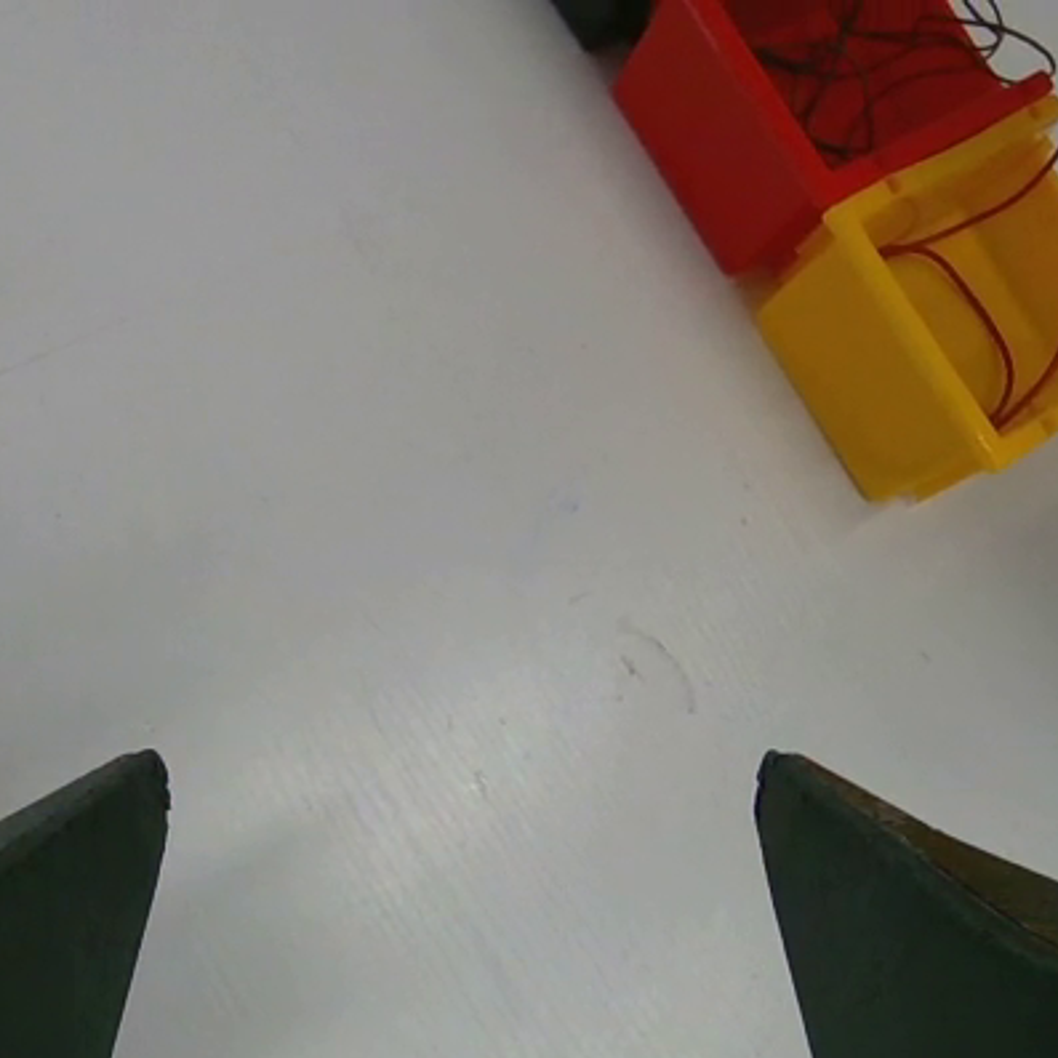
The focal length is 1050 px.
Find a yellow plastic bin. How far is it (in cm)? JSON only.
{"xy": [899, 366], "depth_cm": 40.4}
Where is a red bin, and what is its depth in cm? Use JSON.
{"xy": [763, 131], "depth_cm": 39.9}
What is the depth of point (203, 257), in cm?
40.0
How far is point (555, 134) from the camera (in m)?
0.455
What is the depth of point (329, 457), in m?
0.399
